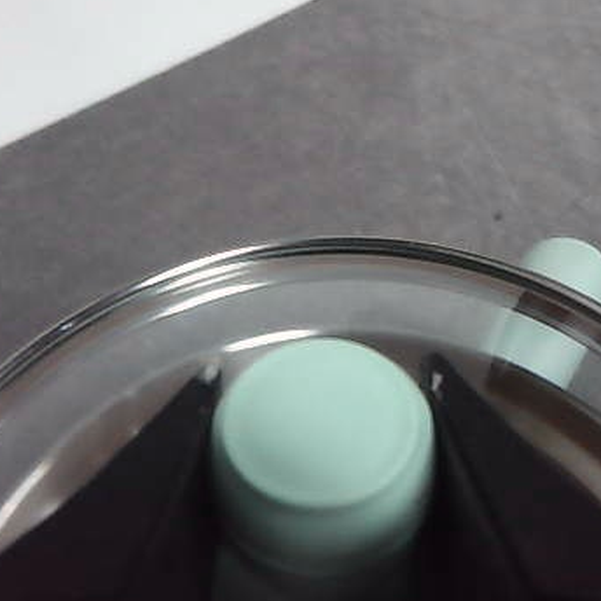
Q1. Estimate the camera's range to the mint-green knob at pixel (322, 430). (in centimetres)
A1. 9.6 centimetres

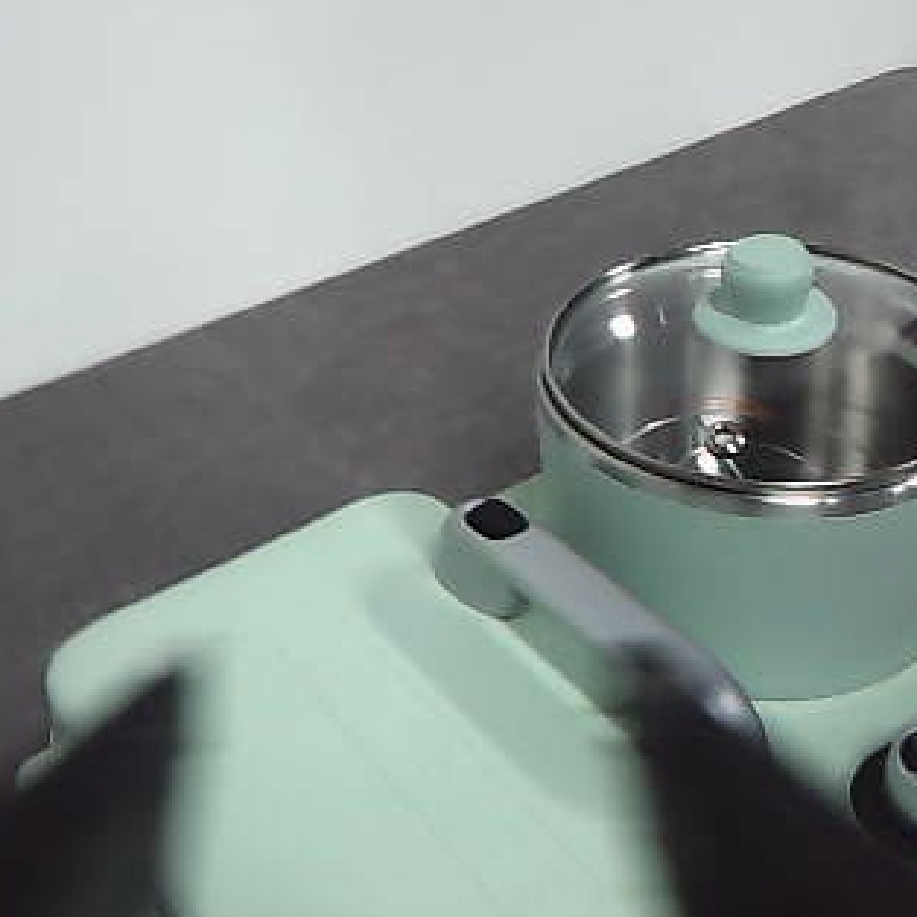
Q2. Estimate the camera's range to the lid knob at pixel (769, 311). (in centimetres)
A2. 45.1 centimetres

